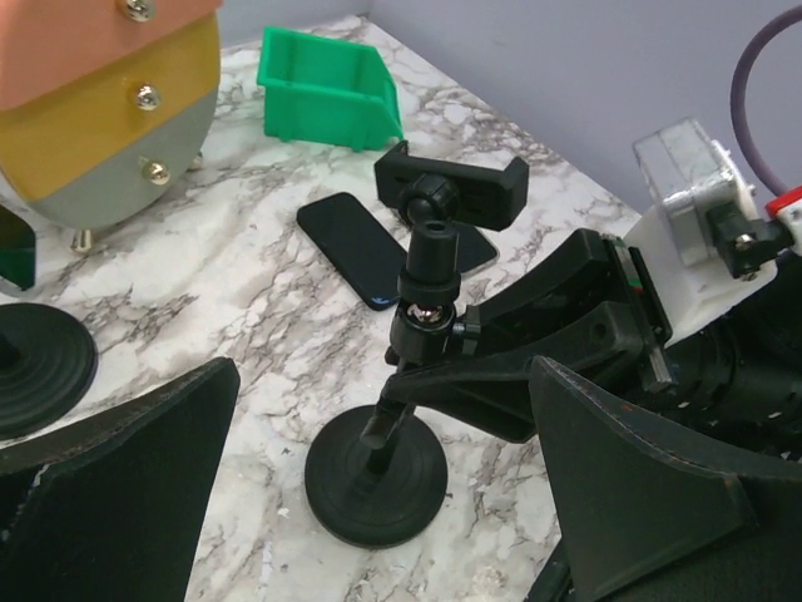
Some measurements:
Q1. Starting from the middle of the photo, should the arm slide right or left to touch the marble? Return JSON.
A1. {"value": "left"}

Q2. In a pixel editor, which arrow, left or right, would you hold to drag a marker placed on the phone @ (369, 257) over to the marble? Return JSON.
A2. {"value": "left"}

